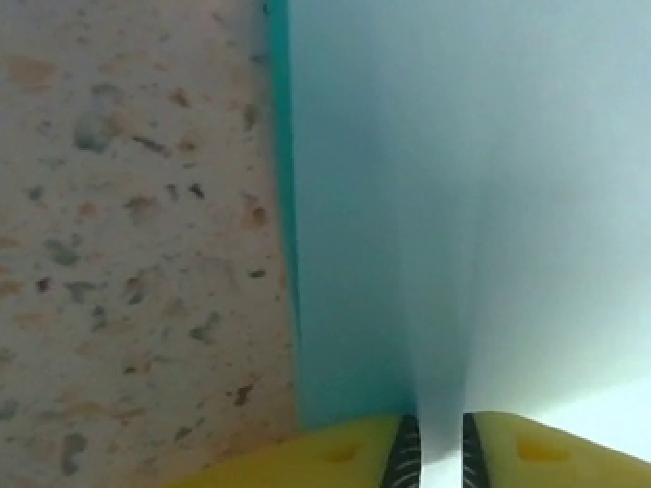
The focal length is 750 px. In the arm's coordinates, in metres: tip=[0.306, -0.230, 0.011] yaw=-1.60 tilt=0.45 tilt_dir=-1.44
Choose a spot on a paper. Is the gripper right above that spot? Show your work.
Paper: at (609, 187)
Spot straight below the gripper: (431, 442)
Error right in the image: about 0.022 m
Error up in the image: about 0.032 m
Image right, in the arm's axes = (cos(yaw), sin(yaw)) = (cos(-1.60), sin(-1.60)) = (-0.029, -1.000)
Image up, in the arm's axes = (-sin(yaw), cos(yaw)) = (1.000, -0.029)
Move = error right * image right + error up * image up = 0.022 * (-0.029, -1.000) + 0.032 * (1.000, -0.029) = (0.031, -0.023) m
Target = tip + move = (0.306, -0.230) + (0.031, -0.023) = (0.337, -0.253) m
Length of the move = sqrt(0.031^2 + (-0.023)^2) = 0.039 m
Lined up (within 0.02 m)? 0.039 >= 0.02, so no
